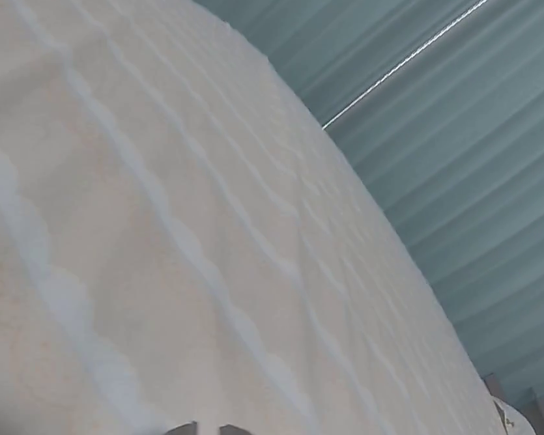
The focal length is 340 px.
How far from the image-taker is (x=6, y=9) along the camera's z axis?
0.158 metres

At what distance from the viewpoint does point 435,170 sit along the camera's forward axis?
127.8 cm

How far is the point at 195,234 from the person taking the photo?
0.573 ft

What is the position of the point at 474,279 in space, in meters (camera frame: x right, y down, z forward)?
(0.842, 0.233, 1.311)

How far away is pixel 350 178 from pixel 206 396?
0.791 m

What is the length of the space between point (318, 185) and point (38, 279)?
43.2 centimetres

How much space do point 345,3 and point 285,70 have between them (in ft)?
1.174

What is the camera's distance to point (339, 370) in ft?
0.707

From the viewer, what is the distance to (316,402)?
0.173m

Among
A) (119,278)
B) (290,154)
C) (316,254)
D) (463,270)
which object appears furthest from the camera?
(463,270)

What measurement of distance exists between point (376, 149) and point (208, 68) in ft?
3.382

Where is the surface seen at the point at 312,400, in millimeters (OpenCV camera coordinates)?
(25, 98, 170)

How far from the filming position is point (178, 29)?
44.6 centimetres

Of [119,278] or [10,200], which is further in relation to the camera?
[119,278]

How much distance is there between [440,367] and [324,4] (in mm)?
1320

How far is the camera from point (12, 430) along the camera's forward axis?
5.8 cm

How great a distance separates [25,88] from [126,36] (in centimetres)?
18.1

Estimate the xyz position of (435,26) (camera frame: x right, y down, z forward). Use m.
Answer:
(0.630, -0.716, 1.167)

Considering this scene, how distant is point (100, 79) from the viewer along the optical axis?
7.59 inches

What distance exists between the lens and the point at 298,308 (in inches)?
8.57

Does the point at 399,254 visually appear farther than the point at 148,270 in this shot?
Yes

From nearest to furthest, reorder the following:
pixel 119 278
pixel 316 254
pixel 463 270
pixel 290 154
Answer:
1. pixel 119 278
2. pixel 316 254
3. pixel 290 154
4. pixel 463 270

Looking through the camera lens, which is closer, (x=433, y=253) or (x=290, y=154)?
(x=290, y=154)
